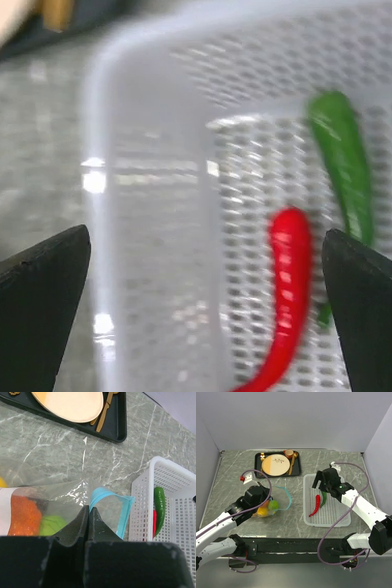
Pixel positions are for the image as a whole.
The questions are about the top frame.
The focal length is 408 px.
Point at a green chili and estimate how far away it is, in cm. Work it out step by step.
Position in the image: (343, 163)
Edges: (328, 174), (368, 163)
Span in pixels = sqrt((368 - 328)**2 + (174 - 163)**2) = 41 px
Real span ~ 2.5 cm
Depth = focal length * real span / span in pixels = 408 * 2.5 / 41 = 24.9 cm
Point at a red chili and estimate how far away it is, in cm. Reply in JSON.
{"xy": [290, 294], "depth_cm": 26.8}
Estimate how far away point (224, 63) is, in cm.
24.7
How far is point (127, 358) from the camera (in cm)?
23.6
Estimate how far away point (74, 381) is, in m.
0.363
